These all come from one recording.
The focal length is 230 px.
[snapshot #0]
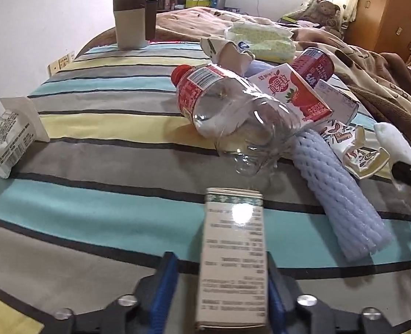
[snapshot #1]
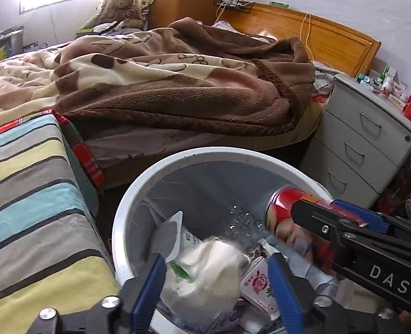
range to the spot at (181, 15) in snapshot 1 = 162.3 cm
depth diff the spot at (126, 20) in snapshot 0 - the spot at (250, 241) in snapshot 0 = 26.5 cm
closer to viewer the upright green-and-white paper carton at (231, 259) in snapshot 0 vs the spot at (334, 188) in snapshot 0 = the upright green-and-white paper carton at (231, 259) in snapshot 0
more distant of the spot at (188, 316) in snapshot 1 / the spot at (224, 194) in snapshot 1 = the spot at (224, 194) in snapshot 1
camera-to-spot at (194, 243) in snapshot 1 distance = 23.3 cm
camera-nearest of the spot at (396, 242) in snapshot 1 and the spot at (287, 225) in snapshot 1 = the spot at (396, 242) in snapshot 1
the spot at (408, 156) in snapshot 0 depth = 15.4 cm
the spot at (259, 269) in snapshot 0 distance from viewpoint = 9.1 cm
